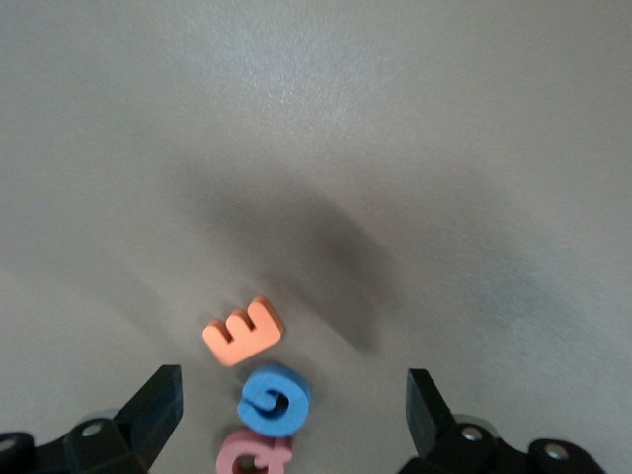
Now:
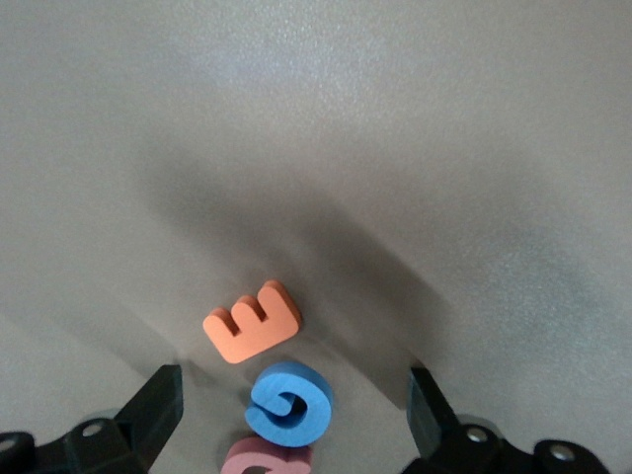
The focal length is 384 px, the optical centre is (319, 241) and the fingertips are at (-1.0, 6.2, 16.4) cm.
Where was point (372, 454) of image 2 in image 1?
[345, 443]
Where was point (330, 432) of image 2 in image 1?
[308, 423]
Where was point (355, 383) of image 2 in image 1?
[330, 381]
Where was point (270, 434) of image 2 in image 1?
[258, 425]
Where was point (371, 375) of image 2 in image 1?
[345, 373]
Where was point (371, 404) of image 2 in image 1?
[344, 399]
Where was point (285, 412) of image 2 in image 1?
[271, 407]
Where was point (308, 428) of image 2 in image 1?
[290, 420]
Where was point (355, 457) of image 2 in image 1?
[330, 445]
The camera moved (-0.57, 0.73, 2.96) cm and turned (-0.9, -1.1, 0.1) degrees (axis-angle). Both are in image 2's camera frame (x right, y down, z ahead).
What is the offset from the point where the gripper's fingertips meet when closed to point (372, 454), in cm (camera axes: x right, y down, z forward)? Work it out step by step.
In image 1: (345, 443)
Lens distortion: small, but the parallax is too slight for a reliable depth
Depth ≈ 15.4 cm
Right of the camera = (x − centre x) × depth ÷ focal length = (372 − 319) × 15.4 ÷ 384 = 2.1 cm
Down from the camera = (y − centre y) × depth ÷ focal length = (454 − 241) × 15.4 ÷ 384 = 8.5 cm
From the fingertips = (right, down, depth) − fingertips = (2.1, 8.5, 15.4) − (-1.0, 6.2, 16.4) = (3.1, 2.3, -1.0) cm
Between the fingers? no
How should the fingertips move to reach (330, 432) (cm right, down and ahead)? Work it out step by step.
In image 1: (308, 423)
Lens distortion: small
Without the rotation = (308, 423) rotated by (0.9, 1.1, -0.1) degrees = (316, 416)
Shift in y = 416 − 432 = -16 px
Pixels from centre = 416 − 241 = 175 px
Depth = (focal length × move down − pixels from centre × move ahead) ÷ shift = (384 × 0.73 − 175 × 2.96) ÷ (-16) = (280.32 − 518) ÷ (-16) = -237.68 ÷ (-16) = 14.9 cm
Right of the camera = (x − centre x) × depth ÷ focal length = (330 − 319) × 14.9 ÷ 384 = 0.4 cm
Down from the camera = (y − centre y) × depth ÷ focal length = (432 − 241) × 14.9 ÷ 384 = 7.4 cm
From the fingertips = (right, down, depth) − fingertips = (0.4, 7.4, 14.9) − (-1.0, 6.2, 16.4) = (1.4, 1.2, -1.5) cm
Between the fingers? maybe
